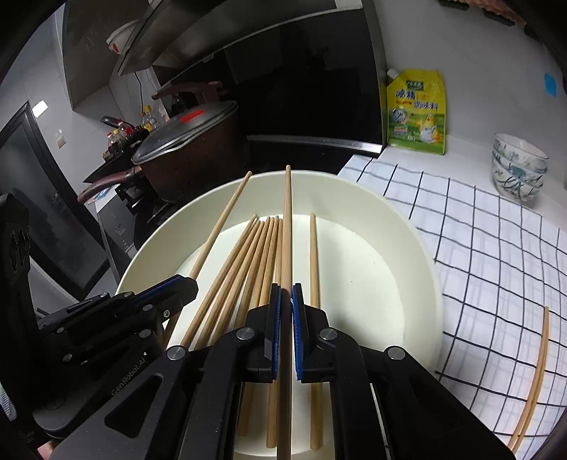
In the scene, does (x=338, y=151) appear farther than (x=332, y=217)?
Yes

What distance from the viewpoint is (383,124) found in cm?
34.3

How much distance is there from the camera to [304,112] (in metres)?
0.42

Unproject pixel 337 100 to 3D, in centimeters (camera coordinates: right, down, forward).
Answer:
(10.4, -28.0, 35.8)

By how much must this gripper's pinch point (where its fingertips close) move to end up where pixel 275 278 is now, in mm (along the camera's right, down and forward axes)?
(-11, 0, 81)

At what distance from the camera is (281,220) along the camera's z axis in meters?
0.26

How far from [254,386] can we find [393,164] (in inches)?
14.40

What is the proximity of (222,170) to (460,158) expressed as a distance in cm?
45.3

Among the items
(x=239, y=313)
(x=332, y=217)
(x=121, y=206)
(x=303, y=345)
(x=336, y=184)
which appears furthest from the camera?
(x=121, y=206)

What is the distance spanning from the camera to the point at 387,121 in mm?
357

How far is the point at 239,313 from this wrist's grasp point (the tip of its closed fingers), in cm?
7.9

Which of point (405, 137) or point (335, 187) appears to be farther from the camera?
point (405, 137)

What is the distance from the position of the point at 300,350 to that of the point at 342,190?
0.17m

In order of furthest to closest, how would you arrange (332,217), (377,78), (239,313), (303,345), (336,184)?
(377,78) → (332,217) → (336,184) → (239,313) → (303,345)

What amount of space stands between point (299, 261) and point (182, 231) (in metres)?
0.15

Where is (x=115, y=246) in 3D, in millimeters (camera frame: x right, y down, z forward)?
(-411, 11, 410)

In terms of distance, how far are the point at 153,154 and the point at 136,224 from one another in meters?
0.29

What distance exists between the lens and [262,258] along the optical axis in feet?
0.74

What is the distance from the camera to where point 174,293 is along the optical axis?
0.434ft

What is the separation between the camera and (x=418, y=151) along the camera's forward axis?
0.35 meters

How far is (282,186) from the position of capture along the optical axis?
245 mm

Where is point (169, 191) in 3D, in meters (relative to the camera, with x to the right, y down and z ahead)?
(-0.171, -0.075, 0.285)

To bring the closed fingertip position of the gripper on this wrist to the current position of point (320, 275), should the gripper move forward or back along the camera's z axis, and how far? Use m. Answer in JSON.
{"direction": "forward", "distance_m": 0.075}

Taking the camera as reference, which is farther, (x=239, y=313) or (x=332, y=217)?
(x=332, y=217)

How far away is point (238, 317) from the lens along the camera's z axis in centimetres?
18.6

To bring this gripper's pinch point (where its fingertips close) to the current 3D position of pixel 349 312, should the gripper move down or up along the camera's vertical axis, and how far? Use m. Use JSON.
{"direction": "down", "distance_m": 0.023}

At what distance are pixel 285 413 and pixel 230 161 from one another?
30.0 centimetres
